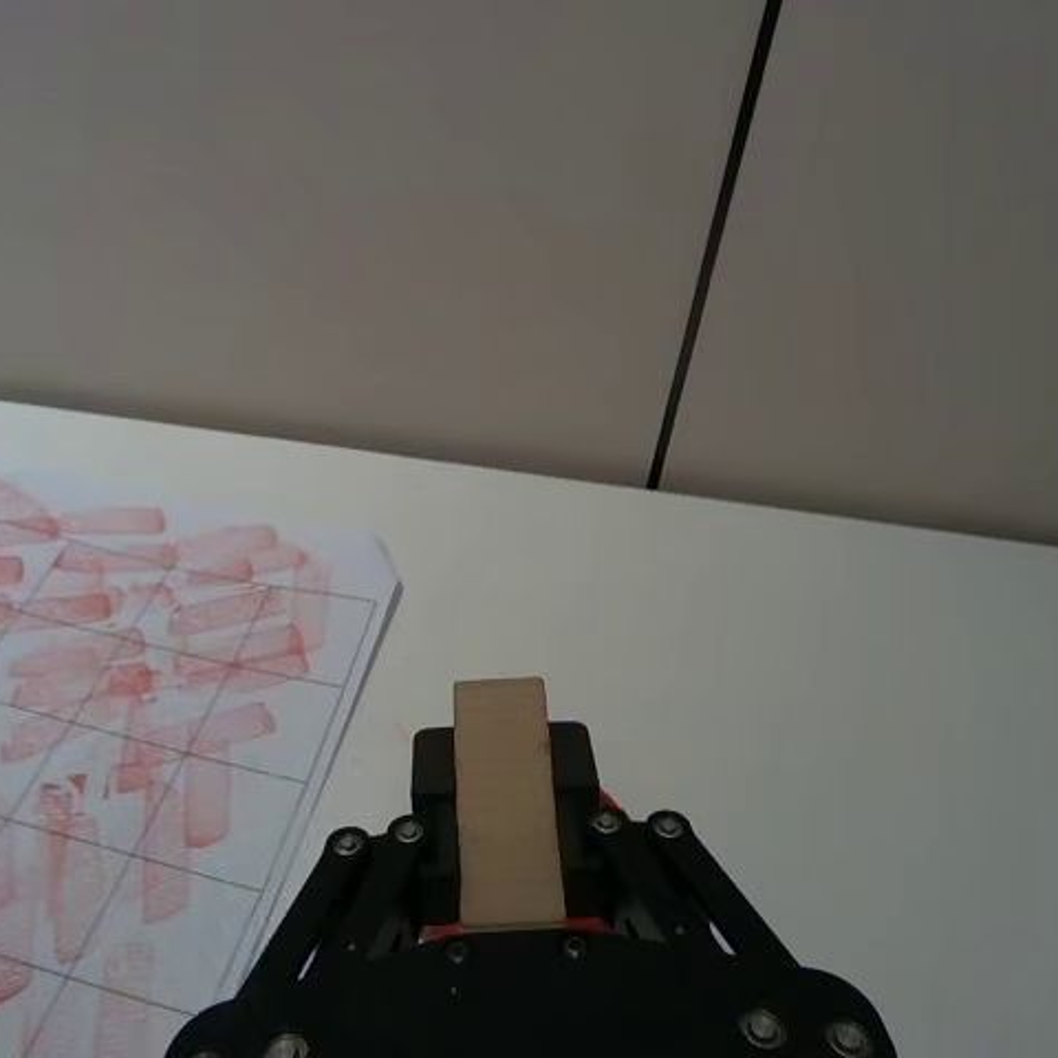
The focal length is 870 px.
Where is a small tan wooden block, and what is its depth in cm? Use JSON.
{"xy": [512, 869], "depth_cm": 14.8}
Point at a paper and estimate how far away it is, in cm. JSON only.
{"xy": [67, 699], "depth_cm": 27.1}
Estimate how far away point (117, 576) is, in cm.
30.2
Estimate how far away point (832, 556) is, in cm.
32.2
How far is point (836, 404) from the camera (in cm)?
31.0
